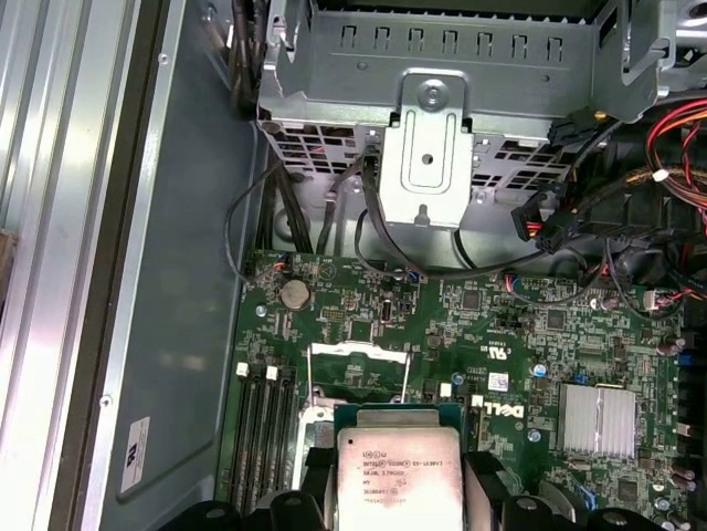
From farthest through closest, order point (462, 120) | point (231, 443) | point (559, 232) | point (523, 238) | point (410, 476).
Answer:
point (231, 443) → point (523, 238) → point (462, 120) → point (559, 232) → point (410, 476)

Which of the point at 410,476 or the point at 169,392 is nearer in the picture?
the point at 410,476

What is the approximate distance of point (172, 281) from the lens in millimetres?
206

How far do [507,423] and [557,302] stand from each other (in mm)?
88

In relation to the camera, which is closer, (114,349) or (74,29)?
(114,349)

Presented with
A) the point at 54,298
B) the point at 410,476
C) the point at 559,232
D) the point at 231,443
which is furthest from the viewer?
the point at 54,298

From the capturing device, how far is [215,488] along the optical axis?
29.8 cm

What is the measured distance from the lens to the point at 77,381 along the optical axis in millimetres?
161

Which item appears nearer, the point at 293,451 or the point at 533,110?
the point at 533,110

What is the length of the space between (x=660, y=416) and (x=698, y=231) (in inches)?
5.21

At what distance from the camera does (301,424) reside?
0.299 meters

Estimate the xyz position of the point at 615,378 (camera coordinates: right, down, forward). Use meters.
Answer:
(0.178, 0.072, 0.292)

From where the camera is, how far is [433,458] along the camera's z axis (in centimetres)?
14.9

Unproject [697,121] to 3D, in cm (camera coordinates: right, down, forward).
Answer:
(17.0, -7.4, 21.3)

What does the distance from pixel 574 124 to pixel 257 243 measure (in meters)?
0.219

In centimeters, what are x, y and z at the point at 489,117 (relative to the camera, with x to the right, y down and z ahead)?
(7.5, -8.4, 23.7)

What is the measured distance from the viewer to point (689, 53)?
225mm

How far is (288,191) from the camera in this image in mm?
327

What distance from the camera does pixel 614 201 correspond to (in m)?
0.231

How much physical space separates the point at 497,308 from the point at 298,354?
142 millimetres

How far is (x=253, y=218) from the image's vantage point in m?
0.327

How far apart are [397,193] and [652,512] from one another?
0.270m

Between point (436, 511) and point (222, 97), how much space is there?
0.228 metres
